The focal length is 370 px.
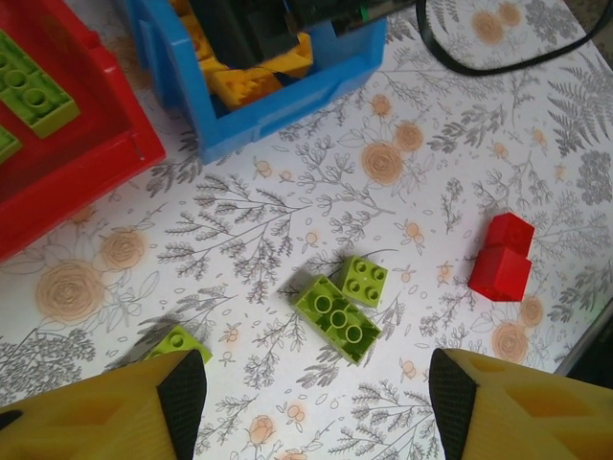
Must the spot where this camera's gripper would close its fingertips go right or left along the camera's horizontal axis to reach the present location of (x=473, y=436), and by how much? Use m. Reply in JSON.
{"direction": "right", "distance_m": 0.029}

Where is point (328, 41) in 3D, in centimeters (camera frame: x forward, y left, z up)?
(30.3, -1.5, 15.4)

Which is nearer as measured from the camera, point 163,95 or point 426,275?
point 163,95

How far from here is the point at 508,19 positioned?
0.414 metres

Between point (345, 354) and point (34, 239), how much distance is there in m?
0.216

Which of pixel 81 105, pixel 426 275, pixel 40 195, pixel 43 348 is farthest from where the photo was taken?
pixel 426 275

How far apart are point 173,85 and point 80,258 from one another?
0.133 metres

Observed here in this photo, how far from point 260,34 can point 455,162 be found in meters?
0.251

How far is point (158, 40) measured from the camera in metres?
0.200

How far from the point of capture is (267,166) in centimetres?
30.2

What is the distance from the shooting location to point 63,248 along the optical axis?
0.249 m

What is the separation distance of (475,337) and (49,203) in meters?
0.340

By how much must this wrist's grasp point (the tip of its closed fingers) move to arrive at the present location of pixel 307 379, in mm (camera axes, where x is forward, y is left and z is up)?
(187, 3, -78)

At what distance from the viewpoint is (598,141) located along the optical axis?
422mm

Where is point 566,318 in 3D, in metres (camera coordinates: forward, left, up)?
(0.363, -0.253, -0.087)

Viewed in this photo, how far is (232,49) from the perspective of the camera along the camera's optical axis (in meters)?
0.179

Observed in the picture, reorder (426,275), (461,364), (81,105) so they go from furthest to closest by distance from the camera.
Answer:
(426,275) > (81,105) > (461,364)

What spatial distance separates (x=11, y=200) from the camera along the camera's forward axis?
20.6 cm

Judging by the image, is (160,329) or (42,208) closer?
(42,208)

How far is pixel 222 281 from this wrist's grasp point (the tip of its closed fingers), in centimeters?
19.4

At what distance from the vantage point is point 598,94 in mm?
436

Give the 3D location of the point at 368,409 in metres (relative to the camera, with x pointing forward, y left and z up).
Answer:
(0.290, -0.046, -0.140)

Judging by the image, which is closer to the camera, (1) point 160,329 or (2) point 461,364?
(2) point 461,364

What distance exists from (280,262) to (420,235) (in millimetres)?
129

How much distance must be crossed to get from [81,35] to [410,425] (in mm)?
347

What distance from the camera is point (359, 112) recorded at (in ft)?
1.102

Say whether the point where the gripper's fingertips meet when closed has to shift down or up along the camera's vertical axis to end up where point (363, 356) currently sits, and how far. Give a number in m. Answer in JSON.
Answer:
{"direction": "down", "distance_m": 0.058}
